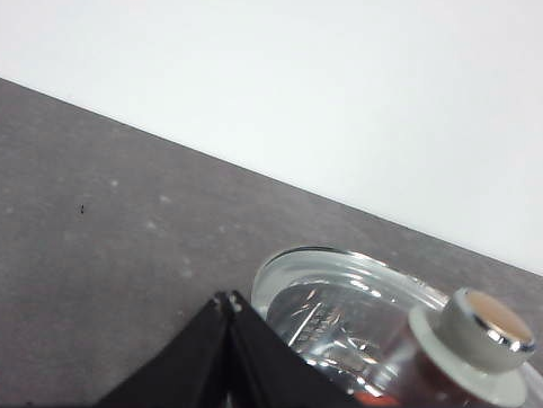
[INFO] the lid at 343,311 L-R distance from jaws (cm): right by 8.9
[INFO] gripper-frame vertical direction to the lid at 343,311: down
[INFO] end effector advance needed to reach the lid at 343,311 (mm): 225
